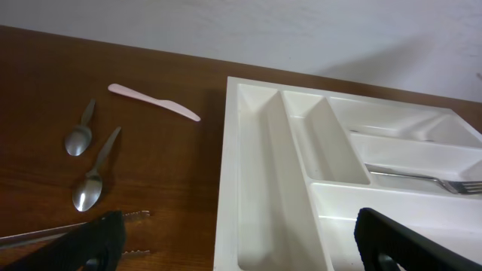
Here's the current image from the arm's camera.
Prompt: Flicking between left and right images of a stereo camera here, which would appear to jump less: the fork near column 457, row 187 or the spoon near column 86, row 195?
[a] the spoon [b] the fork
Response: [b]

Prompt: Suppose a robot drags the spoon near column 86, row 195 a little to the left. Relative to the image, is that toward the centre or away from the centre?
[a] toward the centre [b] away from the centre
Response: [b]

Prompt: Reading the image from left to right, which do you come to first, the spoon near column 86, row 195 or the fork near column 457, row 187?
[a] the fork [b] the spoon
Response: [b]

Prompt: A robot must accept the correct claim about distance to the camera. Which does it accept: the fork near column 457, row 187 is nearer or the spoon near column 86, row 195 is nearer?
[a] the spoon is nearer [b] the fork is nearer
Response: [a]

